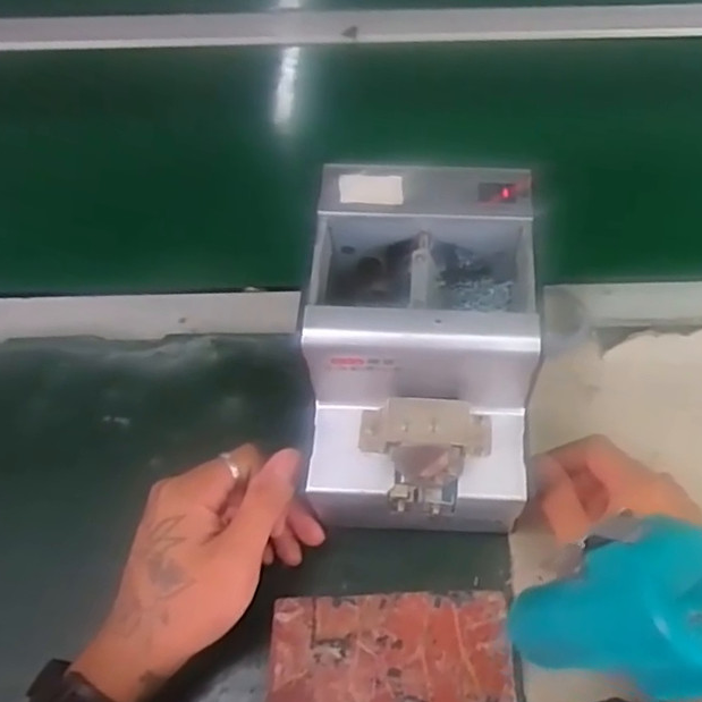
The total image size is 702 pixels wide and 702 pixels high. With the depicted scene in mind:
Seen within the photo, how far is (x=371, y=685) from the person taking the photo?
0.367m

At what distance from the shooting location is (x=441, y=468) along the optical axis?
1.226 ft

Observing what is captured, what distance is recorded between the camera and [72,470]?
1.575 feet

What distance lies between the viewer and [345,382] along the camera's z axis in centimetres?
40.6

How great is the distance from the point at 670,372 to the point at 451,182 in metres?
0.223

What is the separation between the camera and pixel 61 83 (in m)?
0.876

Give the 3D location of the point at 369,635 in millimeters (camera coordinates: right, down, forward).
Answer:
(12, 156, 379)

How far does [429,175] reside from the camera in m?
0.389

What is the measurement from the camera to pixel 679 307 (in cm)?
49.5

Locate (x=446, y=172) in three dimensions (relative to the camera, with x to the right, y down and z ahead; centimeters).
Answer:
(5.6, -10.1, 38.7)

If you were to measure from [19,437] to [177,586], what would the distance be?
18.0 centimetres

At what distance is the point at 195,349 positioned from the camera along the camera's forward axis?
20.21 inches

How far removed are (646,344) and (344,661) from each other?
300 mm

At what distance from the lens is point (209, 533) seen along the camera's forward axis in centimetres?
38.0

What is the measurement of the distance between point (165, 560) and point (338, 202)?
0.697 feet

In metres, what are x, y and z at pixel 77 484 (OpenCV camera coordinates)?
(-0.177, 0.089, 0.479)
